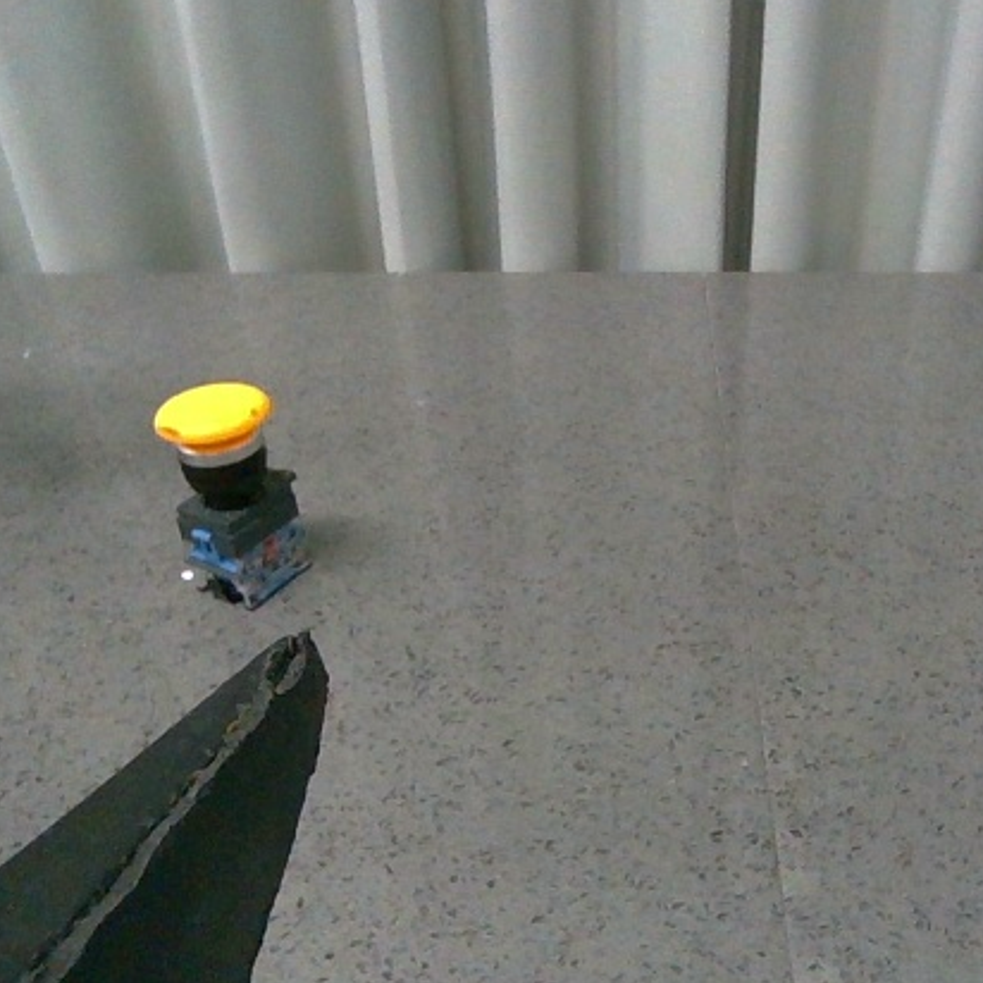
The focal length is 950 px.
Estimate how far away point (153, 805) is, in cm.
7.2
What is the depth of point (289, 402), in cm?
49.8
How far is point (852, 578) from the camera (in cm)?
36.8
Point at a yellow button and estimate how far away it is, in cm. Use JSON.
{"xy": [206, 421], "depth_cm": 32.0}
